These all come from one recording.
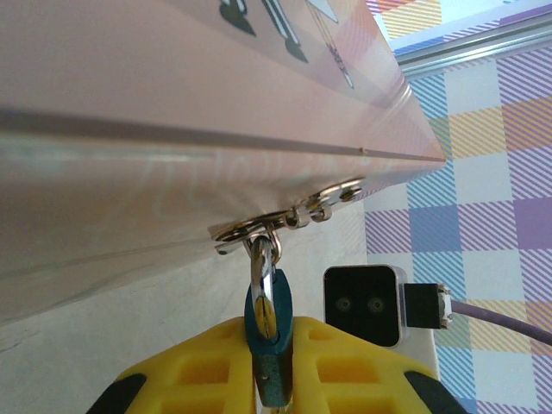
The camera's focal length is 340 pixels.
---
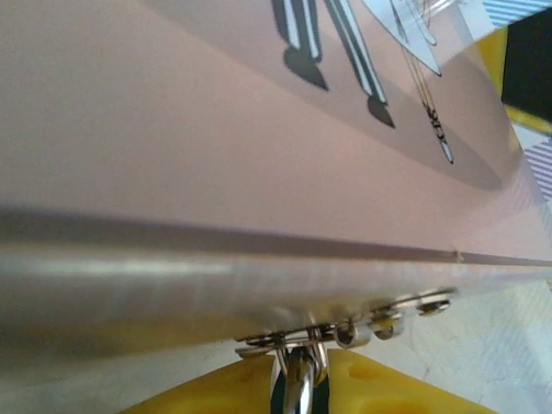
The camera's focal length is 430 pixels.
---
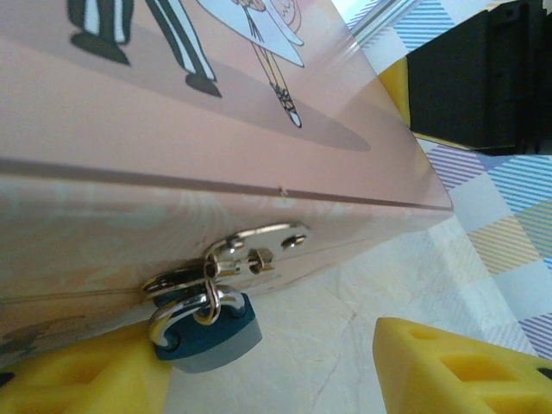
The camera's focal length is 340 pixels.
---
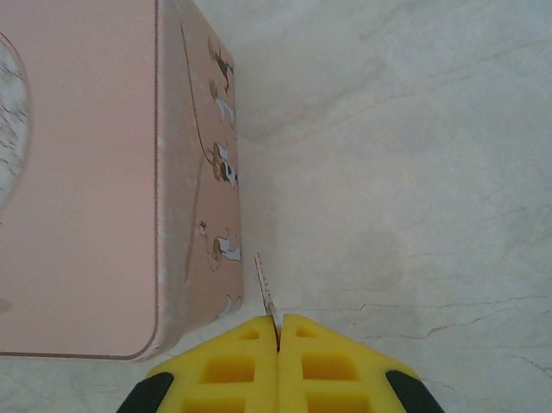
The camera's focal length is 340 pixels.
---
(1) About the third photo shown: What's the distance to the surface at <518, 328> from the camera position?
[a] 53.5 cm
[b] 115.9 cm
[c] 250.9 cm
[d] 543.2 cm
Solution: a
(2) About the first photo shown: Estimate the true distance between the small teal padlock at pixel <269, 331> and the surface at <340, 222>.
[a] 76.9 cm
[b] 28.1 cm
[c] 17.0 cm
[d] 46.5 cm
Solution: d
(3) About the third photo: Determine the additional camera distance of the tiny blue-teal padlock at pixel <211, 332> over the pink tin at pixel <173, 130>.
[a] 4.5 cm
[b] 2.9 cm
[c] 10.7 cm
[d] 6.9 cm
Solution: b
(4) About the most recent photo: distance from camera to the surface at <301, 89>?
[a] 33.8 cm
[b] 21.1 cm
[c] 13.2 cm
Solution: b
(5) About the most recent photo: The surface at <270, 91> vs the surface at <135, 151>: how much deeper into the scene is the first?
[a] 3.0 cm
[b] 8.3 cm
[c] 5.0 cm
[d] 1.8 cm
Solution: b
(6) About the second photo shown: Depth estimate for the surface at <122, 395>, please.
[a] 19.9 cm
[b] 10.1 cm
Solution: b
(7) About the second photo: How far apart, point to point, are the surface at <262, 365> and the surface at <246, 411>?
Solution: 1.4 cm
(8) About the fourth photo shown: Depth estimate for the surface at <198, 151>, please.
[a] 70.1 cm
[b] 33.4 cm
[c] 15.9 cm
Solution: c
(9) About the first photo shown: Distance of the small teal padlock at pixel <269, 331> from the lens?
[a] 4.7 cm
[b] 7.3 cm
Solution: b
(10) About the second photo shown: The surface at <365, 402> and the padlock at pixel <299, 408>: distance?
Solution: 1.1 cm
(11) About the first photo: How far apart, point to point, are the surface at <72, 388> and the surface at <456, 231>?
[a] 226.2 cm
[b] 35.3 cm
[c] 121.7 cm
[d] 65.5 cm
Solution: d
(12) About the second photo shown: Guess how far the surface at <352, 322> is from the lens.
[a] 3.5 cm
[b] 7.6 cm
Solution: b
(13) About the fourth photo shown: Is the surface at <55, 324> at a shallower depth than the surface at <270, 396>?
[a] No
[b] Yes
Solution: a
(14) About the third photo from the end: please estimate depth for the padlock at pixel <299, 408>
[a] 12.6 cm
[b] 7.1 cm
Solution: b
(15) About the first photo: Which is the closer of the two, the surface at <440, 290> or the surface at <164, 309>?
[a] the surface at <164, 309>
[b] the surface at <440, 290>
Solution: b
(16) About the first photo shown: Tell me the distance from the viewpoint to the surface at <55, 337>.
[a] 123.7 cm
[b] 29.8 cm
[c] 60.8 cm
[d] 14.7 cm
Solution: d
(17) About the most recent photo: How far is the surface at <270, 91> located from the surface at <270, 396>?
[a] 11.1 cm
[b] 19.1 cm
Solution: b
